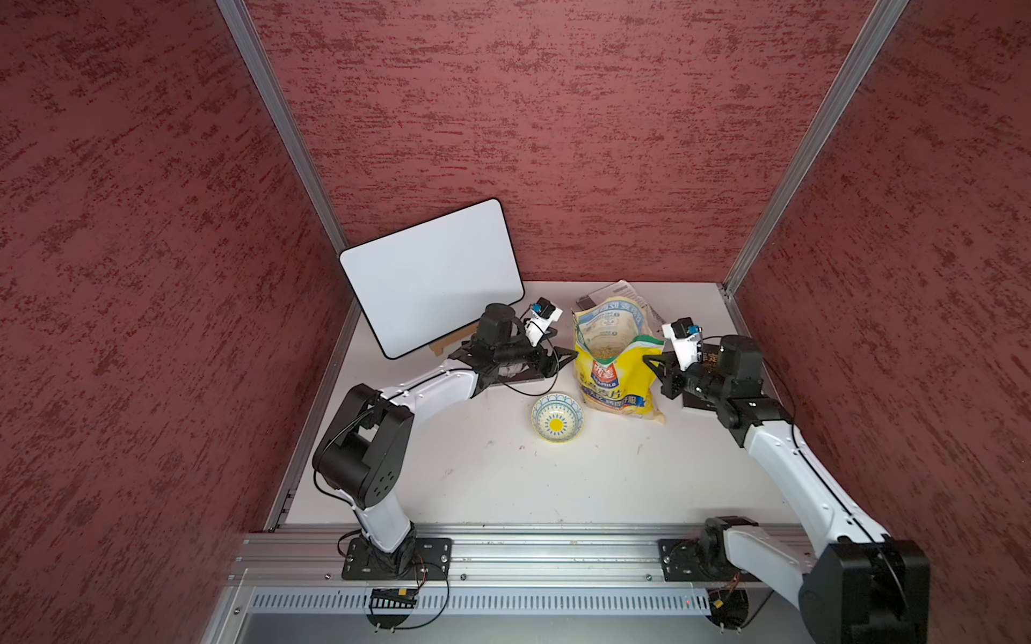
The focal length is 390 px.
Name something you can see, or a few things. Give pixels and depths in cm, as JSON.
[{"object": "aluminium front rail frame", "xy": [680, 572], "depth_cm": 73.5}]
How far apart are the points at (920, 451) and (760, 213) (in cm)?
65.7
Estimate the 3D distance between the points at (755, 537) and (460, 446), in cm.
59.7
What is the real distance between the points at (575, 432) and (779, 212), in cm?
79.9
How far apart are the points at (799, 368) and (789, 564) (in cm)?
59.8
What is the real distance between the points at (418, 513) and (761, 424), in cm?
66.5
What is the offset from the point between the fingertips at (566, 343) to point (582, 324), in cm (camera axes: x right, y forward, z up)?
3.5, -0.8, 4.1
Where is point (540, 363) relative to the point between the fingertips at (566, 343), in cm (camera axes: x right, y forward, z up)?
-5.9, -8.1, -3.5
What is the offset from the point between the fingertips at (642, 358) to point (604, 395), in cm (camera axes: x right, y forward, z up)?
-7.2, 3.2, -8.5
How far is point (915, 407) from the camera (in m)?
0.673
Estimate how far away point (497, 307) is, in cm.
72.9
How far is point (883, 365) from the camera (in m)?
0.737
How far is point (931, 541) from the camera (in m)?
0.647
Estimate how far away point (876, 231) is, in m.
0.757
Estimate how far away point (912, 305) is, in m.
0.683
